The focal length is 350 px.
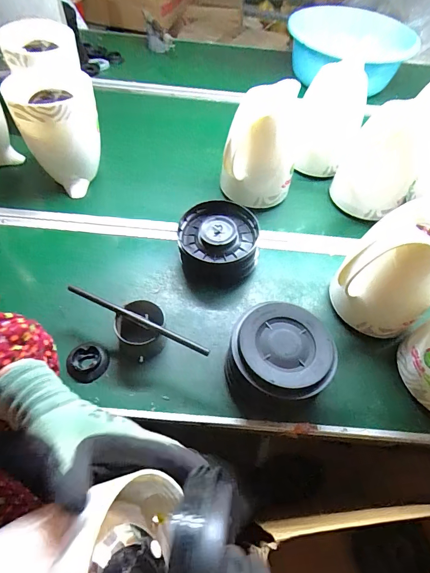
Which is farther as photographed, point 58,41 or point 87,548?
point 58,41

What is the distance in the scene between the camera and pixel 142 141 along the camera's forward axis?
2.325ft

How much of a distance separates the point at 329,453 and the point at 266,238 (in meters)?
0.55

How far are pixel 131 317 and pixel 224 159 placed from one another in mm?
304

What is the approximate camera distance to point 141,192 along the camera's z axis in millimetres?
687

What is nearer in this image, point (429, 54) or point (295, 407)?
point (295, 407)

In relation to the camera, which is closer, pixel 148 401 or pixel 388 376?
pixel 148 401

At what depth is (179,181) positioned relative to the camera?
68.8 centimetres

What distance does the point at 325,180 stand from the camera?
746mm

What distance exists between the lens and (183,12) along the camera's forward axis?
2.304 ft

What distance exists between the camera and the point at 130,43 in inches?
25.49

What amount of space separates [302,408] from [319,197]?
437 millimetres

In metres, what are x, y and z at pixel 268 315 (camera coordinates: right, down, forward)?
(0.074, 0.040, 0.478)

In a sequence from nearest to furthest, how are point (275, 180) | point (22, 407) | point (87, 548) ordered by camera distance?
point (87, 548), point (22, 407), point (275, 180)

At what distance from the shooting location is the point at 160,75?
0.70 m

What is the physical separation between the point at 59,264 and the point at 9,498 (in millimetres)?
359

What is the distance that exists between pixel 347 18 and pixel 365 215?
0.60 meters

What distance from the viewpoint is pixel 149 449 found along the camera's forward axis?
289 millimetres

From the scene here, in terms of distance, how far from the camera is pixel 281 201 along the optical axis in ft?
2.23

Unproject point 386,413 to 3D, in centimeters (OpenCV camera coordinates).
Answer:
(25.8, 19.2, 52.2)

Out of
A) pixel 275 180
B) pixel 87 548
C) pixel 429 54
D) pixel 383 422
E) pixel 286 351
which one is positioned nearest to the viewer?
pixel 87 548

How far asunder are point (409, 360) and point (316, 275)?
19.8 cm

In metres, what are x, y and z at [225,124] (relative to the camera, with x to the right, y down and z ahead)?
(0.021, -0.340, 0.722)
